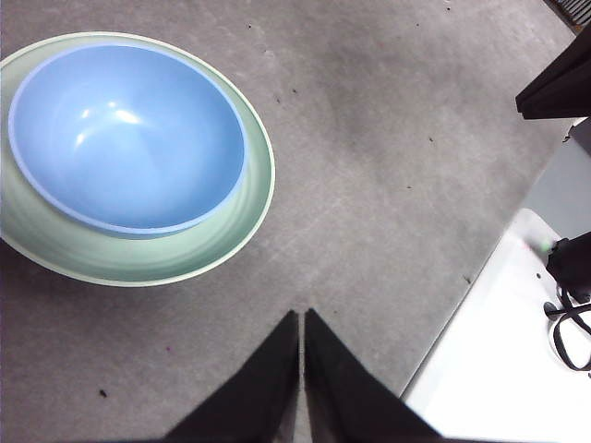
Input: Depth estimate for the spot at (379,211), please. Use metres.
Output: ~0.395 meters
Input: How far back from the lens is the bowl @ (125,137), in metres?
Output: ~0.297 meters
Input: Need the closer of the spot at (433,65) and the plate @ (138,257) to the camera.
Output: The plate @ (138,257)
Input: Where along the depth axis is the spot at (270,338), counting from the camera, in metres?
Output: ~0.102 meters
